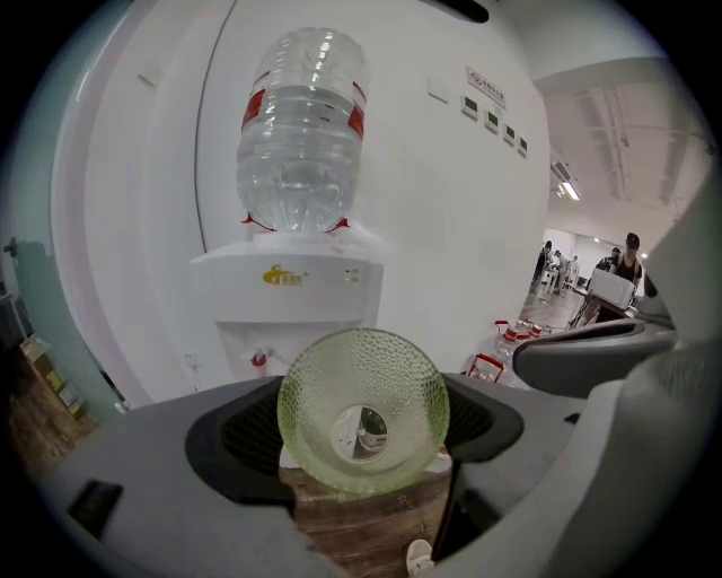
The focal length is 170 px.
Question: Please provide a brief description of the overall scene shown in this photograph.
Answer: The photograph shows an indoor space with white walls and a wood-patterned floor, where a white water dispenser holds a large, inverted, transparent bottle. In the foreground, a grey and black gripper holds a textured, greenish translucent cup. Several people and some equipment are visible in the background on the right.

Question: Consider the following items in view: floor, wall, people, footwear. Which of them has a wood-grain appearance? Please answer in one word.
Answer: Floor

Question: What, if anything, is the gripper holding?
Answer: A greenish translucent cup

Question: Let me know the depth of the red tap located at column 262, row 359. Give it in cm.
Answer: 24.8 cm.

